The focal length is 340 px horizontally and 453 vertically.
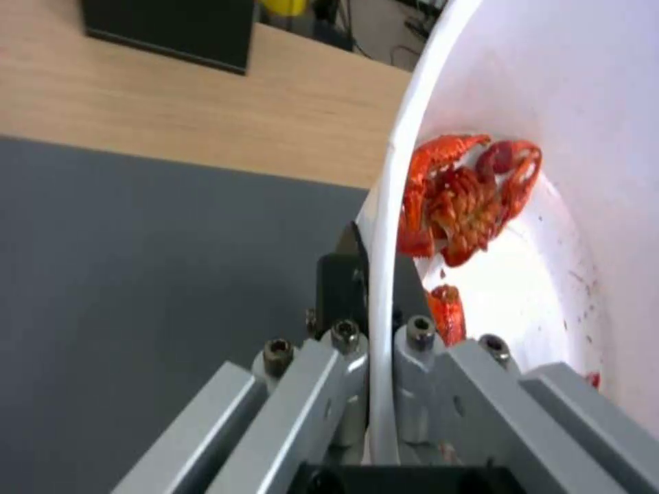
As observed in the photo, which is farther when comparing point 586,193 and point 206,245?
point 206,245

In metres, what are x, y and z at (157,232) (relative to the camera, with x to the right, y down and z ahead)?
(-0.175, -0.012, 0.337)

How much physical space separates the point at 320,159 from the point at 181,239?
0.694 feet

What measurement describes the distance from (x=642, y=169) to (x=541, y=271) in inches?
2.60

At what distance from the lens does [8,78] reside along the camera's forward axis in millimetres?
358

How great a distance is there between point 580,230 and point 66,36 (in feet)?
1.857

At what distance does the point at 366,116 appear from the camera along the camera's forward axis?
0.558 metres

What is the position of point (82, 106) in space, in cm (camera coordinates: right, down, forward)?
(-28.3, -12.2, 37.5)

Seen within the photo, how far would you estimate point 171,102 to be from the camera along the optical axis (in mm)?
422

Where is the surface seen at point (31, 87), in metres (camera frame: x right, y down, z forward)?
(-0.331, -0.134, 0.363)

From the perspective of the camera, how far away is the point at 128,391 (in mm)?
271

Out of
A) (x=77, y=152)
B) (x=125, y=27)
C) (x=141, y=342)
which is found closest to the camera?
(x=141, y=342)

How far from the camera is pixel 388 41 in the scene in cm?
257.9

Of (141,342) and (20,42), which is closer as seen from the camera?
(141,342)

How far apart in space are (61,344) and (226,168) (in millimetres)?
213

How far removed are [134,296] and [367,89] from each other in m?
0.457

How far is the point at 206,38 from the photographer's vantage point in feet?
1.469

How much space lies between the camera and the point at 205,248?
349 millimetres

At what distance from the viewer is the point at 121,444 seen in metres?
0.255

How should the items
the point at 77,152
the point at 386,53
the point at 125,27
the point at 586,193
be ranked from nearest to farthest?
the point at 586,193 < the point at 77,152 < the point at 125,27 < the point at 386,53

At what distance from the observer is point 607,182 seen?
0.646ft

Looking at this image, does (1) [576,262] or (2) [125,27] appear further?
(2) [125,27]

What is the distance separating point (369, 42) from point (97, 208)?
2.469 m
